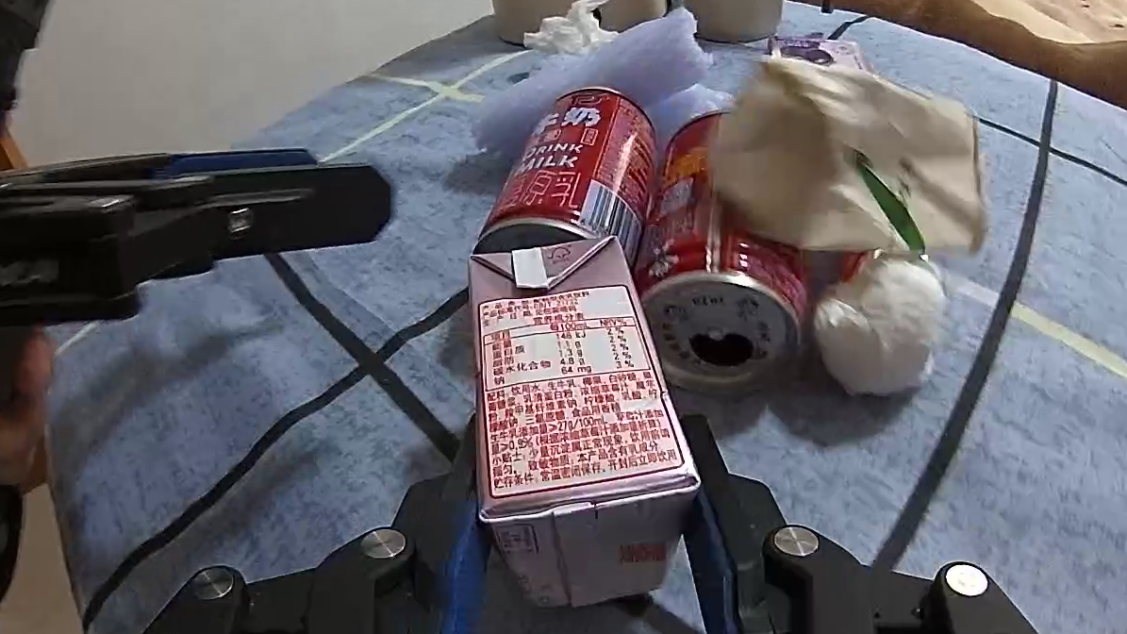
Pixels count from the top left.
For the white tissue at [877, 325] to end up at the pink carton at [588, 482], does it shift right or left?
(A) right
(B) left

(B) left

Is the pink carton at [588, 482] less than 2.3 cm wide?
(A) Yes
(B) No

(B) No

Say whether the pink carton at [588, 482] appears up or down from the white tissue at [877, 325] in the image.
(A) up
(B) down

(B) down

